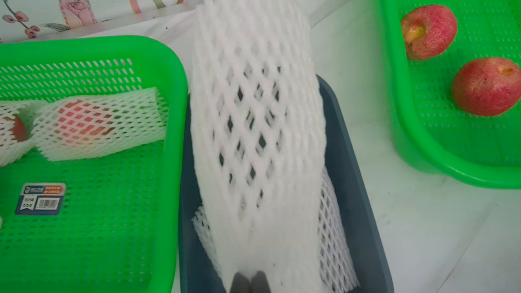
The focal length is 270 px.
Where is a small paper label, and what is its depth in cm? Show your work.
Pixel: (41, 200)
Edge pixels: (19, 199), (63, 199)
Span in pixels = 63 - 19 = 44 px
True span ≈ 5.3 cm
Distance = focal length × true span / span in pixels = 270 × 5.3 / 44 = 32.5 cm
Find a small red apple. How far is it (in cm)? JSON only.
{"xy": [490, 81], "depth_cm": 26.3}
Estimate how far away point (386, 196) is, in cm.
28.5
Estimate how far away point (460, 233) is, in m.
0.269
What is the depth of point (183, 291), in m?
0.208
